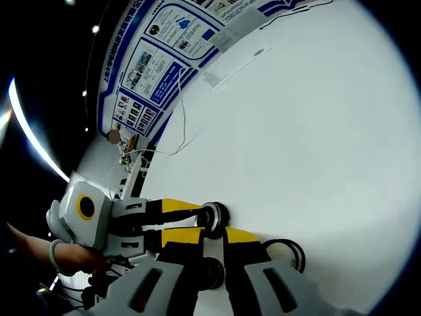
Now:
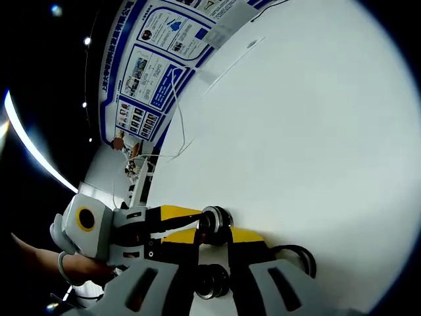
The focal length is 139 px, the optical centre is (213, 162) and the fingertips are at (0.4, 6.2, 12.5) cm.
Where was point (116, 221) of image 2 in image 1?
[115, 211]
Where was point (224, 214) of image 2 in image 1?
[223, 210]
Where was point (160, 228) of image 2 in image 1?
[161, 220]
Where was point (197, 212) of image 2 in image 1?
[196, 207]
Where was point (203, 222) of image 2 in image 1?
[202, 217]
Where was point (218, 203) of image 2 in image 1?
[216, 199]
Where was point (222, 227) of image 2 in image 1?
[220, 223]
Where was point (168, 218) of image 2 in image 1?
[168, 210]
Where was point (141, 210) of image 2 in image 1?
[141, 202]
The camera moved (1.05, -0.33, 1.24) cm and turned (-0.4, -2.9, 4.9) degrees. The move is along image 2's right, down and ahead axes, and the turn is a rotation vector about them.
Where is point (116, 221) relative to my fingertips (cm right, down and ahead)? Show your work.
In image 1: (115, 211)
Lens distortion: too large to triangulate
Depth by eye ~ 13.9 cm
Right of the camera ~ -12.7 cm
Down from the camera ~ 7.7 cm
From the fingertips = (right, down, depth) - fingertips = (-12.7, 7.7, 13.9) - (0.4, 6.2, 12.5) = (-13.1, 1.5, 1.4) cm
Between the fingers? no
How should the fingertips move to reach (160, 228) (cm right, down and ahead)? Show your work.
In image 1: (161, 220)
Lens distortion: too large to triangulate
Depth by eye ~ 13.8 cm
Right of the camera ~ -5.9 cm
Down from the camera ~ 7.4 cm
From the fingertips = (right, down, depth) - fingertips = (-5.9, 7.4, 13.8) - (0.4, 6.2, 12.5) = (-6.3, 1.2, 1.3) cm
Between the fingers? no
